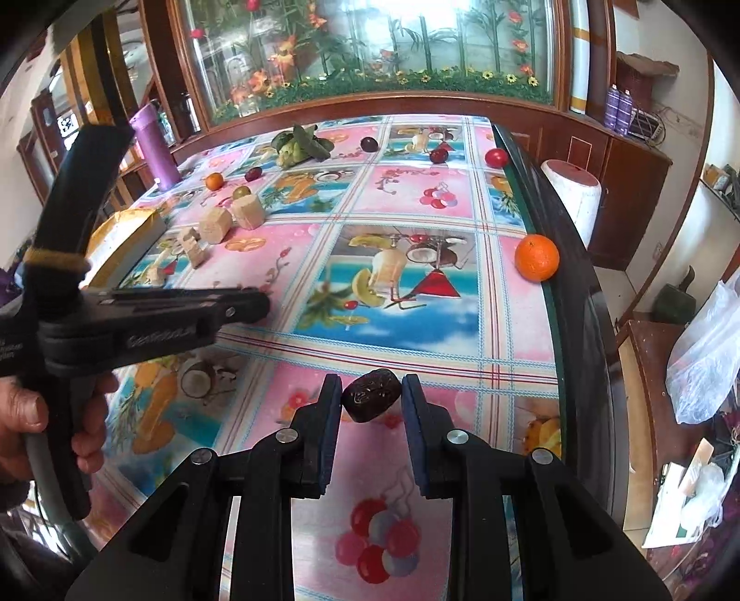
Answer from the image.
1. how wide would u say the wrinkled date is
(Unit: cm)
2.5 centimeters.
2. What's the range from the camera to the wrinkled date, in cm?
11.3 centimeters.
